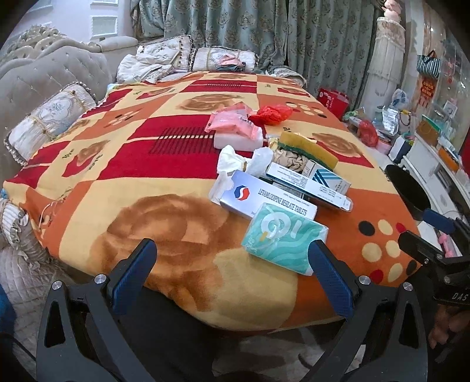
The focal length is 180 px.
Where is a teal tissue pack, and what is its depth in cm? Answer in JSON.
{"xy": [283, 236], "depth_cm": 16.6}
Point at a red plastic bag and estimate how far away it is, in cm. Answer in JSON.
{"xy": [272, 115], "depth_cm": 39.4}
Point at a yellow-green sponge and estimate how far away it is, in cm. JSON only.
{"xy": [308, 148], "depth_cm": 25.7}
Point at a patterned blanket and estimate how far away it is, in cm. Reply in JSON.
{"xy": [164, 164], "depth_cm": 28.7}
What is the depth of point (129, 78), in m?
1.075
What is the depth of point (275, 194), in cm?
20.6
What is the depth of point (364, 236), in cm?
20.4
